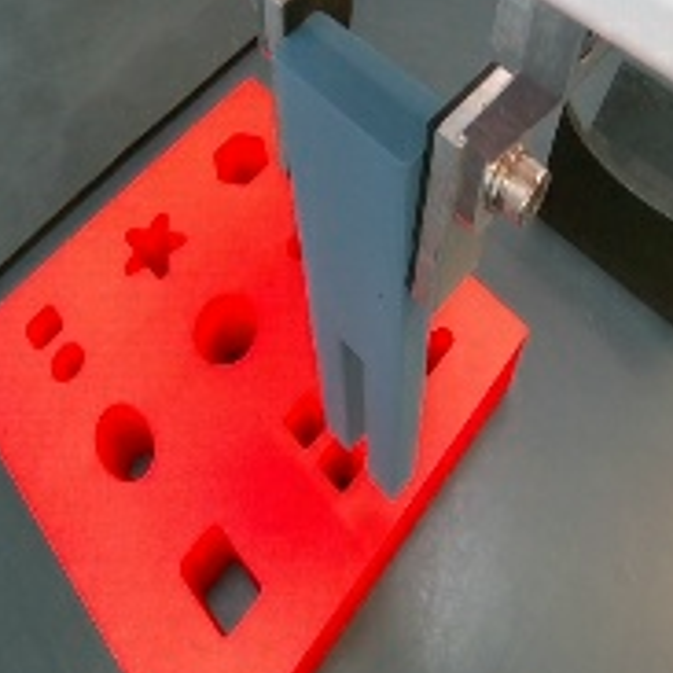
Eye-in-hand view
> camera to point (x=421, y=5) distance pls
19.3 in.
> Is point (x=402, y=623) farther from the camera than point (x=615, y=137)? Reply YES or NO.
NO
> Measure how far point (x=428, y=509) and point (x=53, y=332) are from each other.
It comes to 9.1 in.
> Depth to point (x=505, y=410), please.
It's 13.5 in away.
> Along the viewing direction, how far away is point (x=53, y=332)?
The depth is 13.3 in.
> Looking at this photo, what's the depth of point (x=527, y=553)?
Approximately 12.3 in.
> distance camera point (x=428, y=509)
I'd estimate 12.7 in.
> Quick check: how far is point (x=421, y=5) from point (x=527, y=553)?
About 13.9 in, straight-line.
